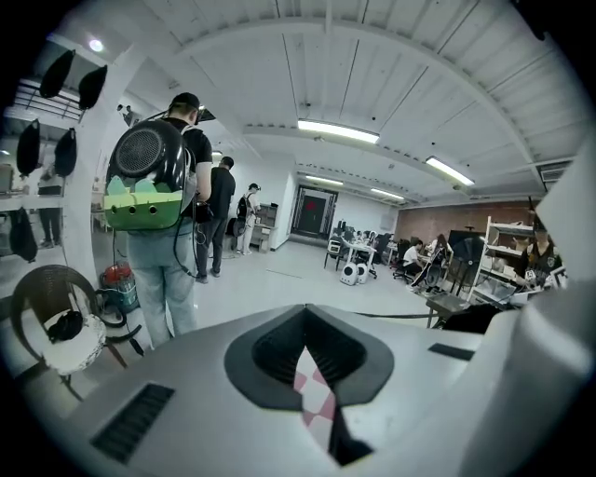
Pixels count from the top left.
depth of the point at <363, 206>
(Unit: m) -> 4.753 m.
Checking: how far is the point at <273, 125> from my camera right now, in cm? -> 235.5 cm.
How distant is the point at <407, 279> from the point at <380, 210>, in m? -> 2.637 m.
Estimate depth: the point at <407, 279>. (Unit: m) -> 3.355 m.
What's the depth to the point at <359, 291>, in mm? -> 2427 mm.
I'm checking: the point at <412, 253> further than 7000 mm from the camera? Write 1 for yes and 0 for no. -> 0
